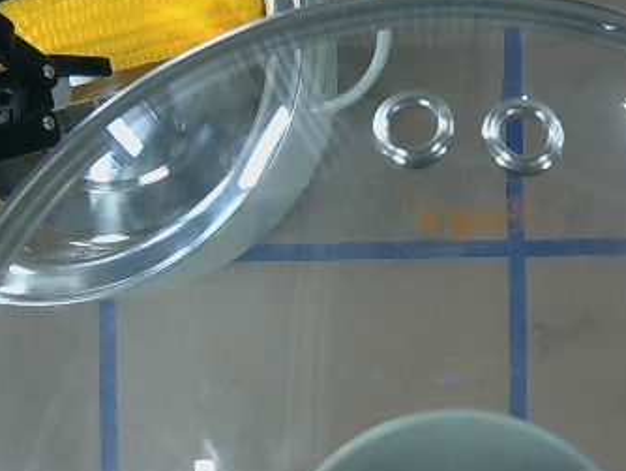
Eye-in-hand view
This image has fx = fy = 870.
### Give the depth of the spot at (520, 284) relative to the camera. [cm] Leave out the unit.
49.9

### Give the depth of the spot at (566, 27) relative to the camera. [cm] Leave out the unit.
18.6

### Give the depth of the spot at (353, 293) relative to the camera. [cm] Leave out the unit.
49.2

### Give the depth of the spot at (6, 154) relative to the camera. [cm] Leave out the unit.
30.4

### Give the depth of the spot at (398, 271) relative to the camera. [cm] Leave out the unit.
50.3

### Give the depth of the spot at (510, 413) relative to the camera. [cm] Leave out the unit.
50.2

